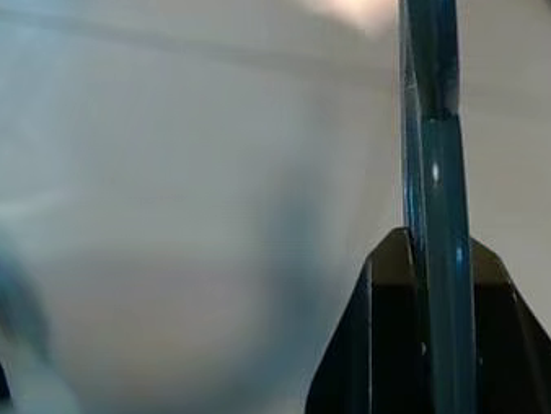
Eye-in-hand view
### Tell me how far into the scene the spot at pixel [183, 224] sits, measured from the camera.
0.869 meters

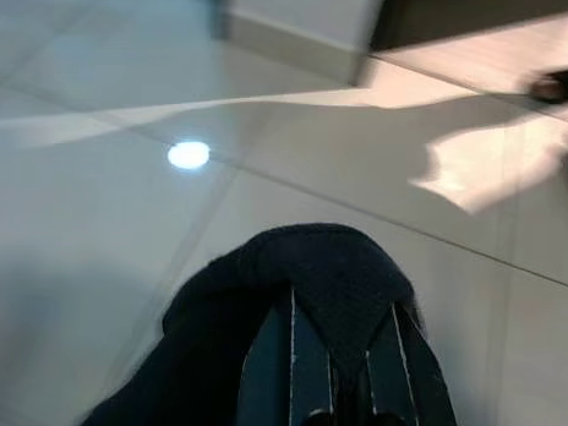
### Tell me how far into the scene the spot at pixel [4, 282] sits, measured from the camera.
0.844 meters

